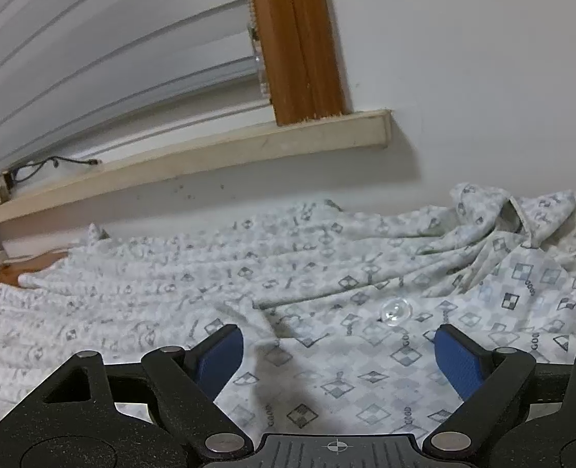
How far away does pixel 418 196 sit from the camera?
0.367 meters

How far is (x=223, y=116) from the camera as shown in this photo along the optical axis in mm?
508

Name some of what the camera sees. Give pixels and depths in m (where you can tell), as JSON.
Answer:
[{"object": "white patterned shirt", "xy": [382, 285], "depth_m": 0.242}, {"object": "clear button", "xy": [395, 308]}]

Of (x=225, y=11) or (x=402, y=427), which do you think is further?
(x=225, y=11)

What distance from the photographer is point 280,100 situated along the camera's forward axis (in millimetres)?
367

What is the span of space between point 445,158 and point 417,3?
152 millimetres

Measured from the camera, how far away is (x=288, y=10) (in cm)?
32.6

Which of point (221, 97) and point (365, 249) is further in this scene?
point (221, 97)

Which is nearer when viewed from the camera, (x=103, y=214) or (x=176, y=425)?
(x=176, y=425)

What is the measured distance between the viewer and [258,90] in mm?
478

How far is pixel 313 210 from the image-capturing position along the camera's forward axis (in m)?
0.381

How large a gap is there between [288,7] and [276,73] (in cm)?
6.8

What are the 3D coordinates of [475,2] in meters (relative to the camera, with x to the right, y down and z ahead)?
(0.163, -0.213, 0.275)

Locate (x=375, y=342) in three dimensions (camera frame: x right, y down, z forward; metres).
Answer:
(0.045, 0.057, 0.192)

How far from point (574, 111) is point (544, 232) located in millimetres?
147

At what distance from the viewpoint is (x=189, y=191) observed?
0.456 meters

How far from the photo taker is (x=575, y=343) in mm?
141

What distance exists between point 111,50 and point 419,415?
60.8cm
